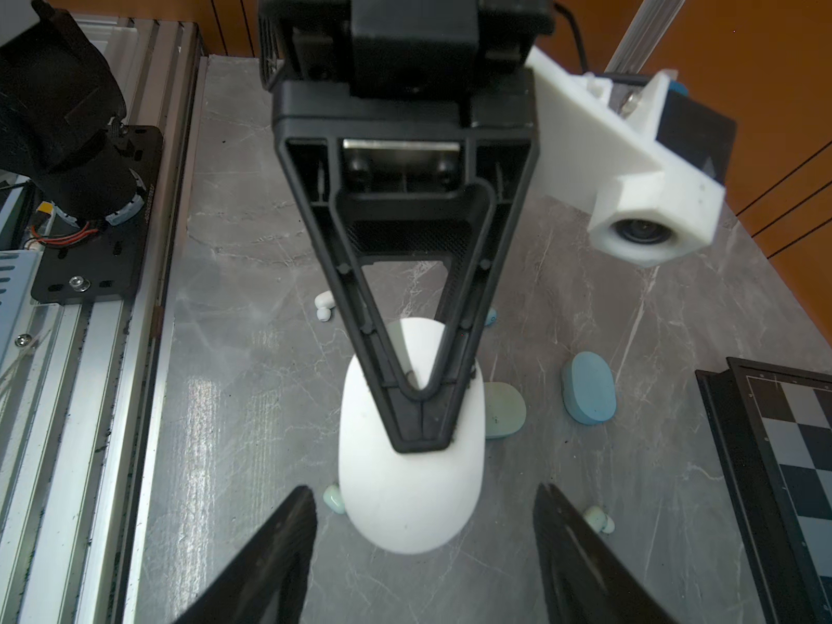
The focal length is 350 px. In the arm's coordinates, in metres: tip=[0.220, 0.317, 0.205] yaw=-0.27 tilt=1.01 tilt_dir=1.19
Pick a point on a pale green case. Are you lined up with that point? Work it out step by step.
Pale green case: at (505, 410)
Spot straight below the gripper: (421, 501)
Error right in the picture ≈ 0.098 m
Error up in the picture ≈ 0.067 m
Picture right, in the arm's axes = (cos(yaw), sin(yaw)) = (cos(-0.27), sin(-0.27)) = (0.964, -0.267)
Picture up, in the arm's axes = (-sin(yaw), cos(yaw)) = (0.267, 0.964)
Move = error right × picture right + error up × picture up = 0.098 × (0.964, -0.267) + 0.067 × (0.267, 0.964) = (0.112, 0.038) m
Target = tip + move = (0.220, 0.317) + (0.112, 0.038) = (0.332, 0.355) m
Length of the move = √(0.112² + 0.038²) = 0.118 m
Lined up (within 0.02 m)? 0.118 ≥ 0.02, so no
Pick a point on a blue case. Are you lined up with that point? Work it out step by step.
Blue case: at (588, 387)
Spot straight below the gripper: (421, 501)
Error right in the picture ≈ 0.179 m
Error up in the picture ≈ 0.090 m
Picture right, in the arm's axes = (cos(yaw), sin(yaw)) = (cos(-0.27), sin(-0.27)) = (0.964, -0.267)
Picture up, in the arm's axes = (-sin(yaw), cos(yaw)) = (0.267, 0.964)
Move = error right × picture right + error up × picture up = 0.179 × (0.964, -0.267) + 0.090 × (0.267, 0.964) = (0.197, 0.039) m
Target = tip + move = (0.220, 0.317) + (0.197, 0.039) = (0.417, 0.356) m
Length of the move = √(0.197² + 0.039²) = 0.201 m
Lined up (within 0.02 m)? 0.201 ≥ 0.02, so no
